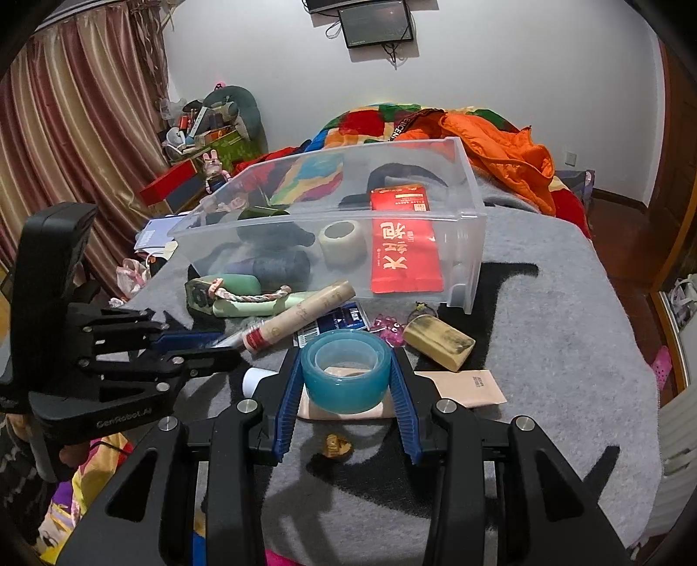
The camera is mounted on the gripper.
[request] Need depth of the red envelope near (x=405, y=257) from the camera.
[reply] about 0.156 m
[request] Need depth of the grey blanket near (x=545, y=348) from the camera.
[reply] about 0.132 m
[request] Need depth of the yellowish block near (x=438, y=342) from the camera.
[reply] about 0.142 m
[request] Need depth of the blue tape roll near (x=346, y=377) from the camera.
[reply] about 0.097 m
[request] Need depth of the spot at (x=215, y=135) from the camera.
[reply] about 1.444 m
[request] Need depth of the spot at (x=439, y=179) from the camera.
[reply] about 0.254 m
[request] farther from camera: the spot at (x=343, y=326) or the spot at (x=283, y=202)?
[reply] the spot at (x=283, y=202)
